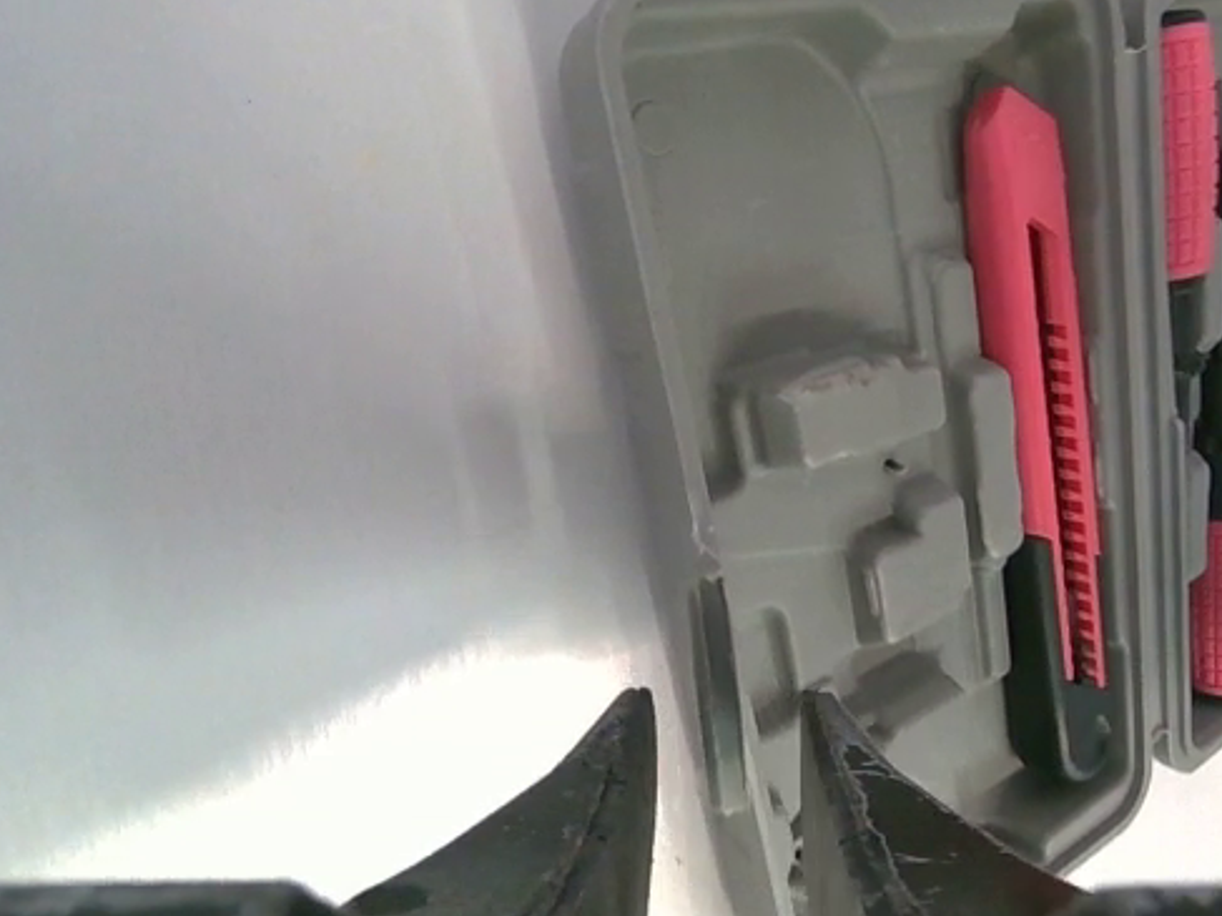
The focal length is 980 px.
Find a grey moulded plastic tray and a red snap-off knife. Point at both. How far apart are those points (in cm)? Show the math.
Grey moulded plastic tray: pixel (769, 136), depth ≈ 17.4 cm
Red snap-off knife: pixel (1020, 244), depth ≈ 19.9 cm
Gap in the image plane ≈ 5.3 cm
Depth gap = 19.9 − 17.4 = 2.5 cm
Total distance = √(gap in the image plane² + depth gap²) = √(5.3² + 2.5²) = 5.9 cm
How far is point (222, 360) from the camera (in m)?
0.134
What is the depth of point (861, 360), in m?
0.182
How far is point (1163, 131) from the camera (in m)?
0.211
